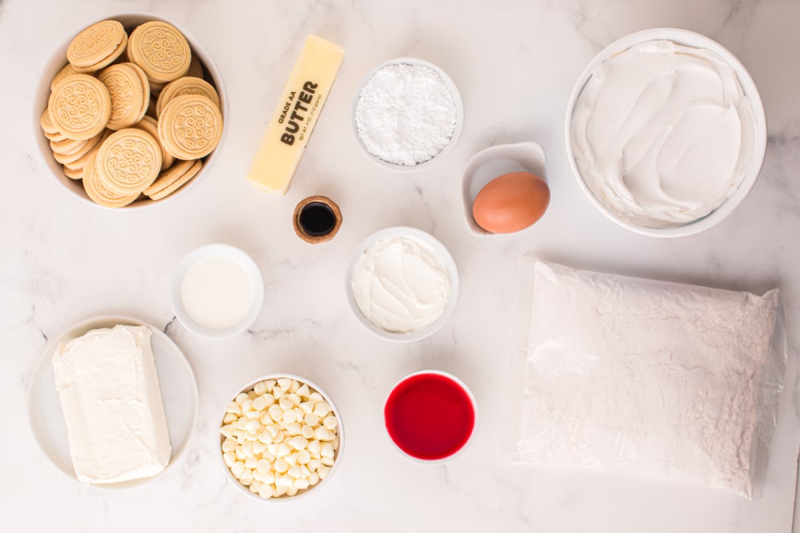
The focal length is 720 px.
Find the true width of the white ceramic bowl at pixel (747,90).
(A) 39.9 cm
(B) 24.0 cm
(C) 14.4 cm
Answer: C
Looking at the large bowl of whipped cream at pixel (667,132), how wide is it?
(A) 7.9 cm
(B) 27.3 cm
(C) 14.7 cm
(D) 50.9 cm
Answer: C
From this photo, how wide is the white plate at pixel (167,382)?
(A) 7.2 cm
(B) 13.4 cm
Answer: B
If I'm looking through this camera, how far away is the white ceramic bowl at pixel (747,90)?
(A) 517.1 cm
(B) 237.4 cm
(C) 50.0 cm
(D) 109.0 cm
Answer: C
